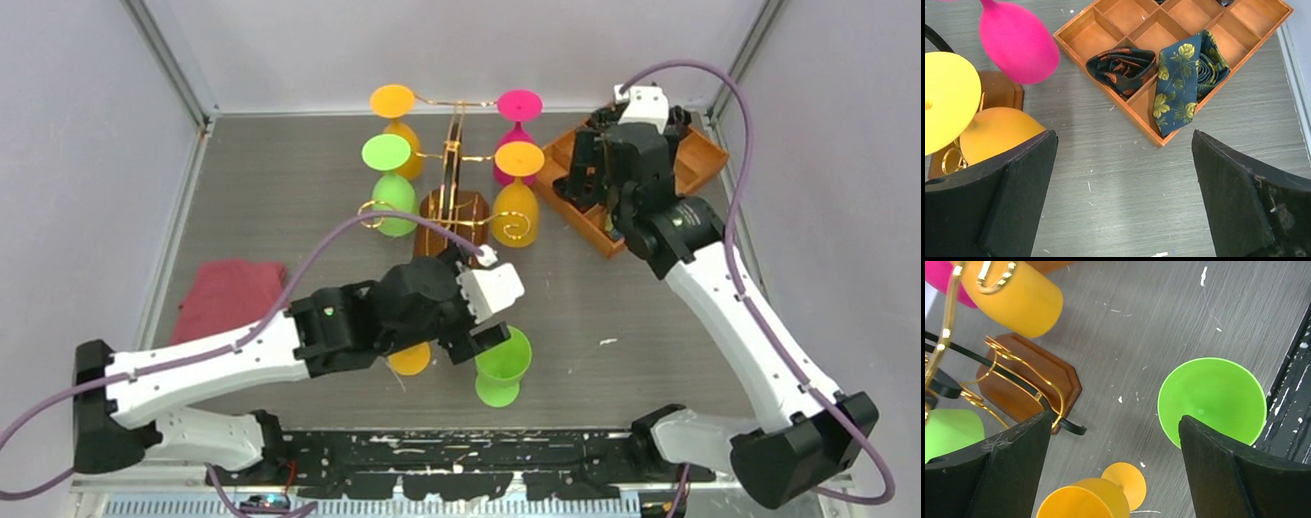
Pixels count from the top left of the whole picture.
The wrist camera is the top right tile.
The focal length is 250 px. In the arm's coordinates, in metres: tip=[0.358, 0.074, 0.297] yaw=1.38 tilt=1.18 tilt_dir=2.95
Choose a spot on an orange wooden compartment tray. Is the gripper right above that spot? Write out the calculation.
Orange wooden compartment tray: pixel (1129, 13)
Spot straight below the gripper: (1124, 168)
Offset right in the image ≈ 0.008 m
Offset up in the image ≈ 0.290 m
Image right, in the arm's axes = (cos(yaw), sin(yaw)) = (cos(1.38), sin(1.38)) = (0.190, 0.982)
Image up, in the arm's axes = (-sin(yaw), cos(yaw)) = (-0.982, 0.190)
Move = offset right * image right + offset up * image up = 0.008 * (0.190, 0.982) + 0.290 * (-0.982, 0.190) = (-0.283, 0.063) m
New position = tip + move = (0.358, 0.074) + (-0.283, 0.063) = (0.075, 0.137) m
Length of the move = sqrt((-0.283)^2 + 0.063^2) = 0.290 m
Lined up (within 0.02 m)? 0.290 >= 0.02, so no
